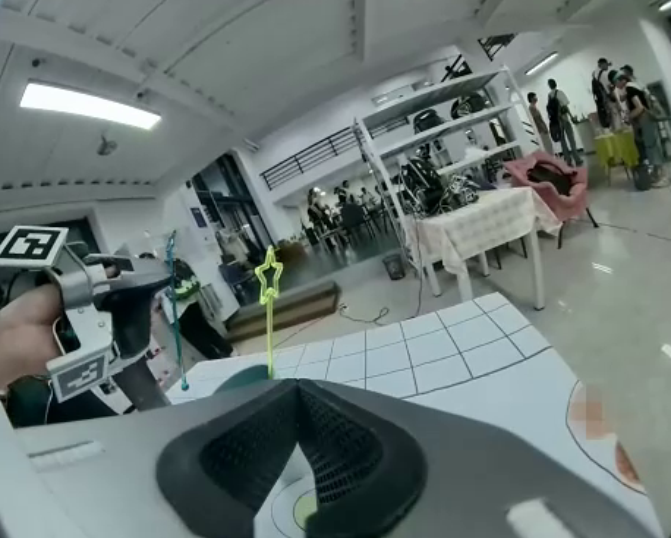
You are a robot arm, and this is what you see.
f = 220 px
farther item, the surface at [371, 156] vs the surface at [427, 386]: surface at [371, 156]
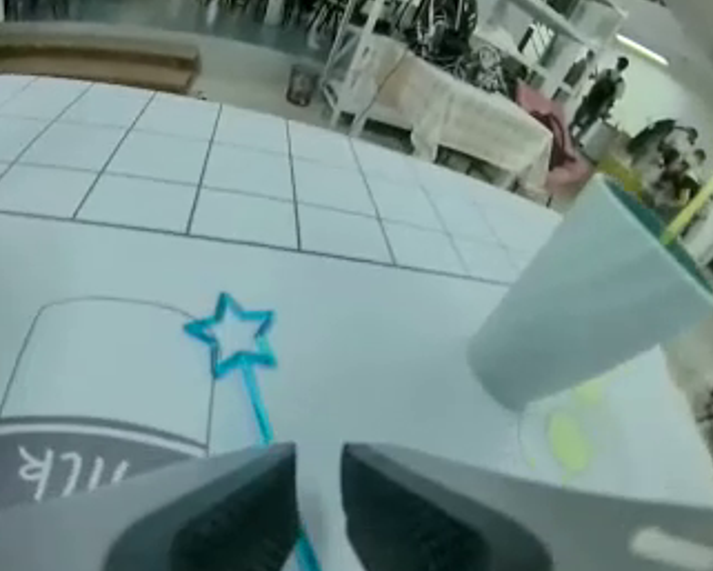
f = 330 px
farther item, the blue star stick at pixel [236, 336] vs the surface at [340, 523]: blue star stick at pixel [236, 336]
